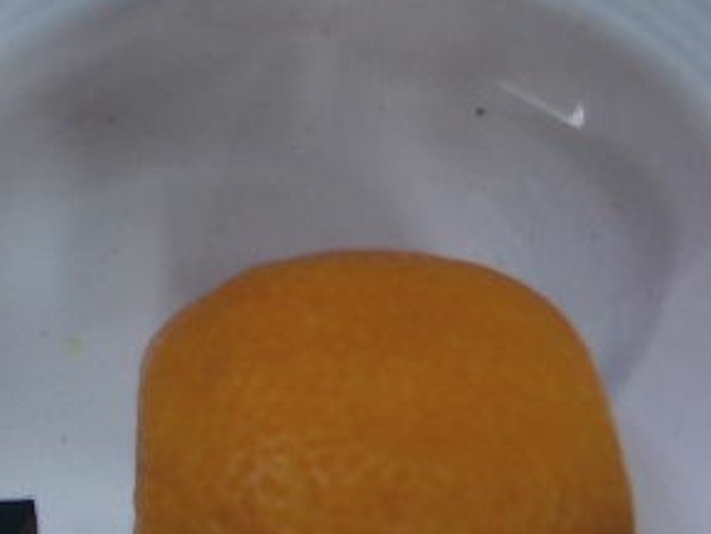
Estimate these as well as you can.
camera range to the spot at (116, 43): 14.6 cm
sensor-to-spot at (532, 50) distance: 16.1 cm
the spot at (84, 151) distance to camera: 16.0 cm
